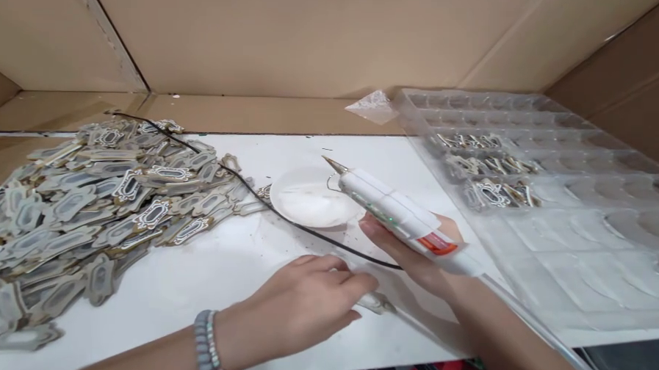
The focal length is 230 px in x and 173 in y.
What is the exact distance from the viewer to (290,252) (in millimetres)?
280

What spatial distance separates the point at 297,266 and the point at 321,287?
0.125 feet

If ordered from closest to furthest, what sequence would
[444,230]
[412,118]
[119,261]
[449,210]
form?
[444,230] < [119,261] < [449,210] < [412,118]

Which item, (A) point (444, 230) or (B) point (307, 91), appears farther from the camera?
(B) point (307, 91)

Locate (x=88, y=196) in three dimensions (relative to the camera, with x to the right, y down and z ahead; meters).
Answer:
(-0.251, 0.017, 0.204)

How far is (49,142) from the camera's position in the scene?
30.7cm

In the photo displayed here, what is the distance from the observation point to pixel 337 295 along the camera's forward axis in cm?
19.6

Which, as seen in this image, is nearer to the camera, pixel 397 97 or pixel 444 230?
pixel 444 230

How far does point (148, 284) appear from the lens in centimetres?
22.2

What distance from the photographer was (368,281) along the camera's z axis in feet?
0.73

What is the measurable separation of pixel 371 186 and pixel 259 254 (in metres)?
0.19

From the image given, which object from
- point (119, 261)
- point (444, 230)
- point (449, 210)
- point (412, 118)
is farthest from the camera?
point (412, 118)

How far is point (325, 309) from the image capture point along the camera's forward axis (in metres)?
0.19

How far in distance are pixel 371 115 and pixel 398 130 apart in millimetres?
74

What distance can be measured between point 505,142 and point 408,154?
0.578ft

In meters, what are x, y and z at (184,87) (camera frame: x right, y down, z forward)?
(-0.313, -0.282, 0.441)

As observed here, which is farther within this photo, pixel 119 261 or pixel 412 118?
pixel 412 118

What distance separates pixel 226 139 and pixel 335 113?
0.799 feet

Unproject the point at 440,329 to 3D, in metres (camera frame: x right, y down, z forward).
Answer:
(0.110, 0.194, 0.268)

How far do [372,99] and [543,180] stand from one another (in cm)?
35.6

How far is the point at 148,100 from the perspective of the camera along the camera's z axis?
415 mm

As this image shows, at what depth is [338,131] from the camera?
462mm

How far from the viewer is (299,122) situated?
0.46 m
